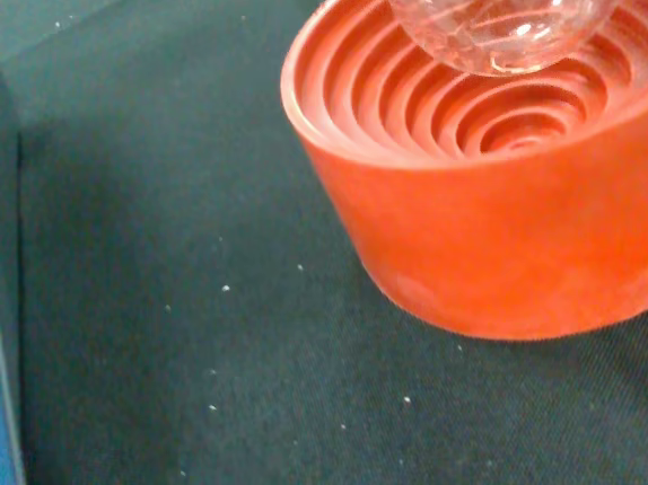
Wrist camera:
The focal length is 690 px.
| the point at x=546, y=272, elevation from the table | 21 millimeters. |
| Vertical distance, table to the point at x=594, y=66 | 31 millimeters. |
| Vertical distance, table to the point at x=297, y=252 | 0 millimeters. |
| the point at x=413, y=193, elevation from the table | 43 millimeters. |
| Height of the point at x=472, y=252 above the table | 28 millimeters. |
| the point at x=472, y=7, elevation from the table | 54 millimeters. |
